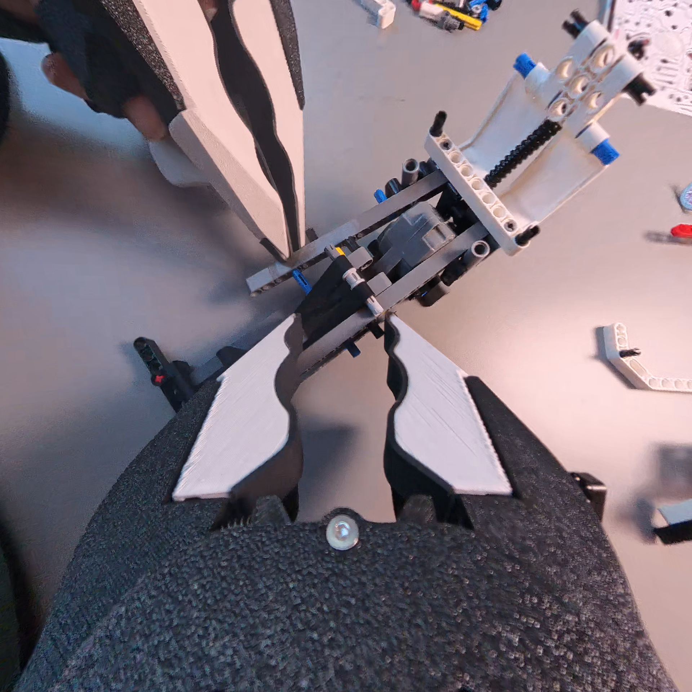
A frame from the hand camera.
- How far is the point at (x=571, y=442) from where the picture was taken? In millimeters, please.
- 171 mm
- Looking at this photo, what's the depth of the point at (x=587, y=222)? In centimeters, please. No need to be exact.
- 20 cm
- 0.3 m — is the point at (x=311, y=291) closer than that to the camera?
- yes
